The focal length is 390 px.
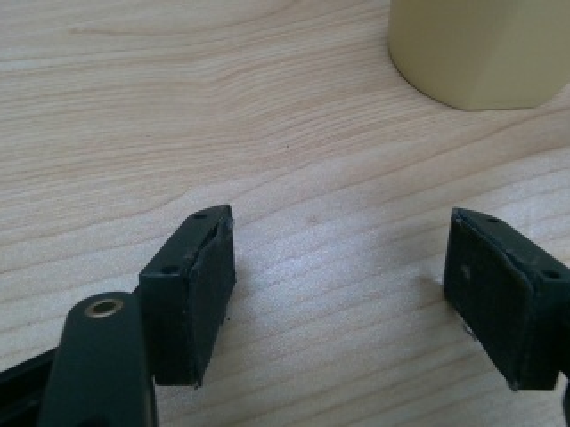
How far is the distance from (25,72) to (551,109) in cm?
20.0

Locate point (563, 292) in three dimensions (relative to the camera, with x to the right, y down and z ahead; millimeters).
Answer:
(45, 13, 60)

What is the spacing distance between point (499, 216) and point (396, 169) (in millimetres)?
35

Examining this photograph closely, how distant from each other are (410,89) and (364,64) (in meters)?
0.022

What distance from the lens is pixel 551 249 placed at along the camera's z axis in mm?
111

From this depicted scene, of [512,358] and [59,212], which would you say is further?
[59,212]

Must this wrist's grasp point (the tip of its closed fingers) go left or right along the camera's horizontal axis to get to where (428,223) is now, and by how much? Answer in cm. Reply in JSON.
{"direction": "right", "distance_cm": 2.8}

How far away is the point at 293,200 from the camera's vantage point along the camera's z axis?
0.121 m

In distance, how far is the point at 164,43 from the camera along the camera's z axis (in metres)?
0.159

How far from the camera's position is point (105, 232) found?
4.56 inches

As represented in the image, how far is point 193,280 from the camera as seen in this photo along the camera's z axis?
67 mm

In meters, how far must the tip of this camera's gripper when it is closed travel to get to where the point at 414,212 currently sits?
0.026

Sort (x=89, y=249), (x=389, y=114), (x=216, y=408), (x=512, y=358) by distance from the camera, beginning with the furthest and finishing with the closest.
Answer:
(x=389, y=114)
(x=89, y=249)
(x=216, y=408)
(x=512, y=358)

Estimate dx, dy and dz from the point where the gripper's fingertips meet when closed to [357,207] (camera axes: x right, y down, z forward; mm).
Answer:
(7, -8, 7)

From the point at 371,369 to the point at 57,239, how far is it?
0.095m

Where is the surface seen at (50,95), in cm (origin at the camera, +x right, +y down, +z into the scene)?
(-8.6, -4.4, 14.5)

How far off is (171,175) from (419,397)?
9.6cm

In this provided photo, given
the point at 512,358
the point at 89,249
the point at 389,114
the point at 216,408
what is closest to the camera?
the point at 512,358

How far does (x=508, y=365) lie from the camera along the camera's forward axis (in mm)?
68

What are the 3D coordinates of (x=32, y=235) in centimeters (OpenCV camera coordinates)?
(-7.4, 0.7, 11.6)

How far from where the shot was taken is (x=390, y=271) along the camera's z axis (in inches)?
4.25

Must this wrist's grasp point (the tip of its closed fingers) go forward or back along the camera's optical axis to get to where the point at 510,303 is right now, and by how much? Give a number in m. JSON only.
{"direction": "back", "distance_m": 0.045}

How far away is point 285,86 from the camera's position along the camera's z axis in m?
0.146

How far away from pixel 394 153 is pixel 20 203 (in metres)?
0.120

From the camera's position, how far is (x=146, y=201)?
4.77 inches

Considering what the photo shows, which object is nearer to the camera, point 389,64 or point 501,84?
point 501,84
